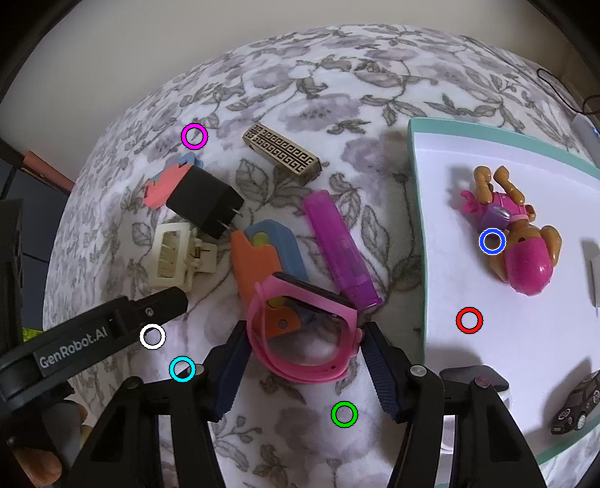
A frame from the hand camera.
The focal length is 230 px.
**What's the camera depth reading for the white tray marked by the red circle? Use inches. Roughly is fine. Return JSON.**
{"result_in": 4}

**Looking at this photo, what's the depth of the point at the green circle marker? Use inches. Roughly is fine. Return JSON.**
{"result_in": 5}

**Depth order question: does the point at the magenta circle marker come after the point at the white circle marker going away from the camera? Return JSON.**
{"result": true}

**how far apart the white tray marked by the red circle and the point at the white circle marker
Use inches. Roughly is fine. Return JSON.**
{"result_in": 10}

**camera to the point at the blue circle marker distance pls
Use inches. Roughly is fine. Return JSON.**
{"result_in": 4}

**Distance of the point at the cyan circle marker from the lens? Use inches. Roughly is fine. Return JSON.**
{"result_in": 6}

